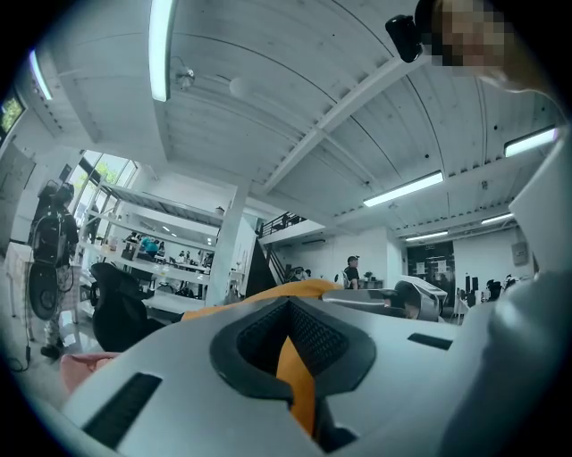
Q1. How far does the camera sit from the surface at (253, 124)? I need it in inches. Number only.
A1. 56

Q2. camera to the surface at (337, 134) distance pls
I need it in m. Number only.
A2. 1.40

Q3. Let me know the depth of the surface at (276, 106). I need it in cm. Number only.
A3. 119

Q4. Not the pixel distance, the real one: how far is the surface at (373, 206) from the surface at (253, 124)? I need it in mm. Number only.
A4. 2800

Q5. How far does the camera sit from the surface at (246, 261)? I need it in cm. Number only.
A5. 430

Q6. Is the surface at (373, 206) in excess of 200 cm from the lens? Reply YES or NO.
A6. YES

